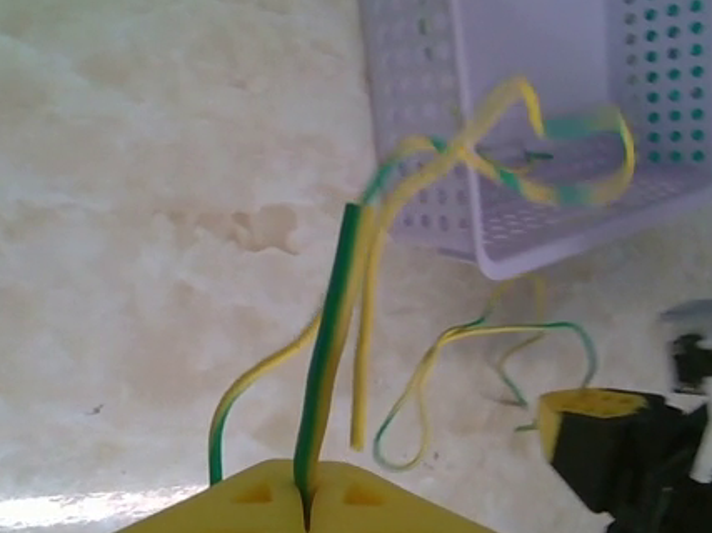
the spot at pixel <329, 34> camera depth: 363 millimeters
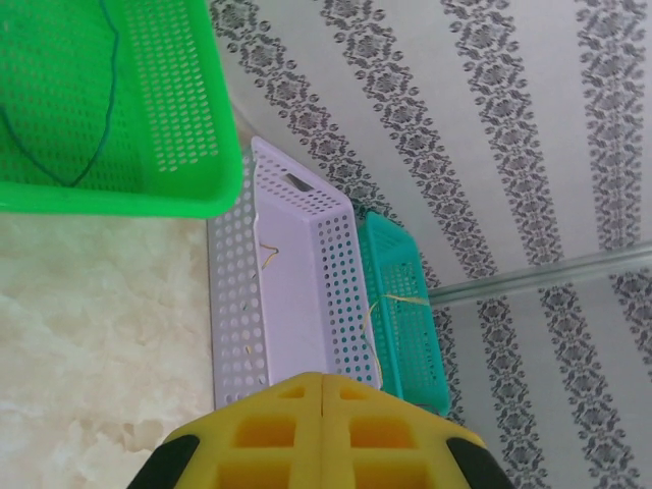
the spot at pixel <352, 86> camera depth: 574 millimeters
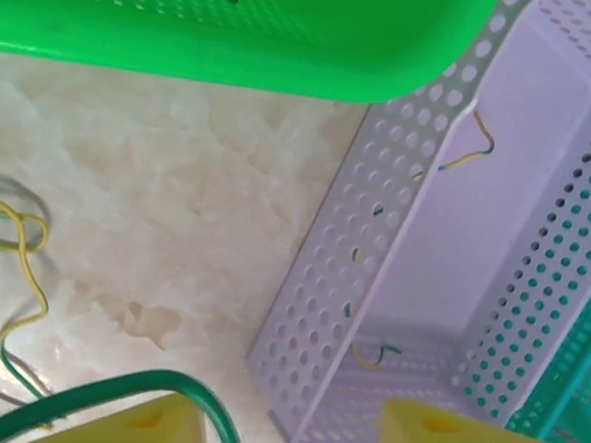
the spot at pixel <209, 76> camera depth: 184 millimeters
